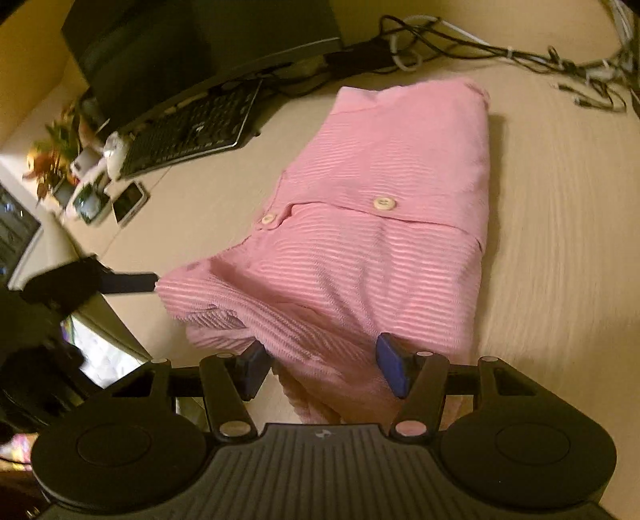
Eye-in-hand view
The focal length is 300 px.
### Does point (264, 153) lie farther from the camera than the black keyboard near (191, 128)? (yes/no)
No.

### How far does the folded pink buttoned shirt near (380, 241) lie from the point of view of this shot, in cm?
Roughly 17.2 centimeters from the viewpoint.

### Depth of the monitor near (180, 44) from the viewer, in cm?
It's 27.6 centimeters away.

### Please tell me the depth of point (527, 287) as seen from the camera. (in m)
It's about 0.153 meters away.

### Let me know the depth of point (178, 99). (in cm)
Roughly 37.2 centimeters from the viewpoint.

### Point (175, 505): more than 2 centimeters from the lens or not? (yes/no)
Yes.

